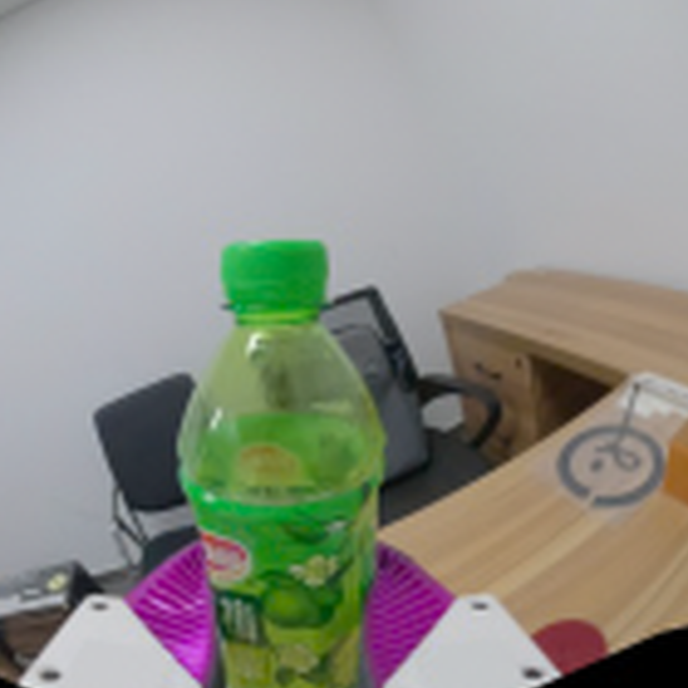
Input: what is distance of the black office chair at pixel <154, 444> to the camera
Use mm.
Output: 1219 mm
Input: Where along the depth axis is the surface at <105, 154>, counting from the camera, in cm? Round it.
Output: 126 cm
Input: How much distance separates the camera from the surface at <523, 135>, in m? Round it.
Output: 1.16 m
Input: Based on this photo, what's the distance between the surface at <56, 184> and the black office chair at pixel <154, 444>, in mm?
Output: 1014 mm
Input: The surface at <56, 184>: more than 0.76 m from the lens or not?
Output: yes
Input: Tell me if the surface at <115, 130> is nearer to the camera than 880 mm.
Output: no
